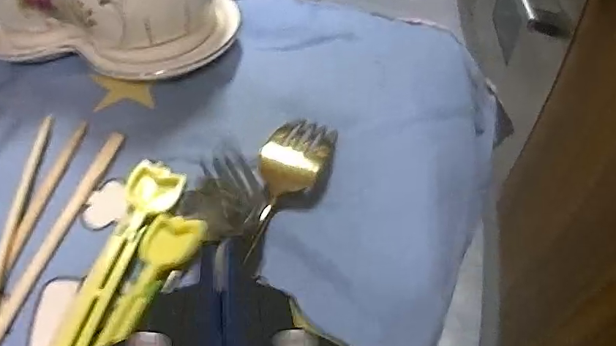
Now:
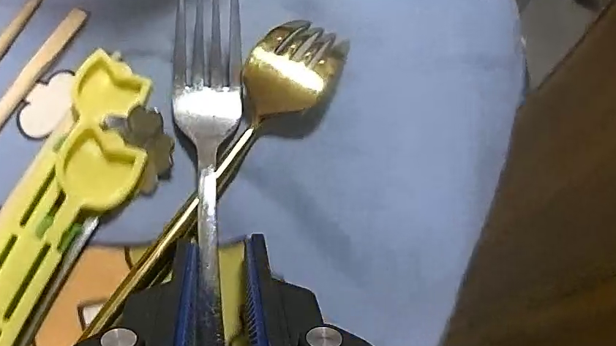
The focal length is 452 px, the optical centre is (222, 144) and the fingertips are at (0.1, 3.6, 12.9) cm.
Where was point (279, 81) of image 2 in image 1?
[284, 169]
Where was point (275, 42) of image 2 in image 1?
[279, 139]
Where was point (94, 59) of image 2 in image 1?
[140, 167]
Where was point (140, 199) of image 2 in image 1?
[199, 258]
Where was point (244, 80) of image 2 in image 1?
[261, 171]
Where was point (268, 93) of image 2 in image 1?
[279, 179]
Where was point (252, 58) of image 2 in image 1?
[262, 155]
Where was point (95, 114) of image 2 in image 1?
[147, 205]
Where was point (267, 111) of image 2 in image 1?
[280, 192]
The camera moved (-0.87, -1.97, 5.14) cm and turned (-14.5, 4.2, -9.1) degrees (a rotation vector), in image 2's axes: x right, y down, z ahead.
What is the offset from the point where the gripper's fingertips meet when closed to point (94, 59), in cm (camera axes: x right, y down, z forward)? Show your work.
Match in image 1: (140, 167)
Lens distortion: too large to triangulate
Depth ≈ 15.2 cm
Right of the camera ≈ -4.5 cm
Down from the camera ≈ -3.0 cm
From the fingertips = (right, down, depth) - fingertips = (-4.5, -3.0, 15.2) - (0.1, 3.6, 12.9) = (-4.6, -6.6, 2.3) cm
Between the fingers? no
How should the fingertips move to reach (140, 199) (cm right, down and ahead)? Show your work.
Match in image 1: (199, 258)
Lens distortion: small
Corrected for the turn = (199, 258) rotated by (14.5, -4.2, 9.1) degrees = (158, 135)
Disparity in y = 135 - 199 = -64 px
Pixels from centre = 135 - 144 = -9 px
Depth = (focal length * move down - pixels from centre * move ahead) / disparity = (452 * (-1.97) - (-9) * 5.14) / (-64) = (-890.44 - (-46.26)) / (-64) = -844.18 / (-64) = 13.2 cm
Right of the camera = (x - centre x) * depth / focal length = (140 - 222) * 13.2 / 452 = -2.4 cm
Down from the camera = (y - centre y) * depth / focal length = (199 - 144) * 13.2 / 452 = 1.6 cm
From the fingertips = (right, down, depth) - fingertips = (-2.4, 1.6, 13.2) - (0.1, 3.6, 12.9) = (-2.5, -2.0, 0.3) cm
Between the fingers? no
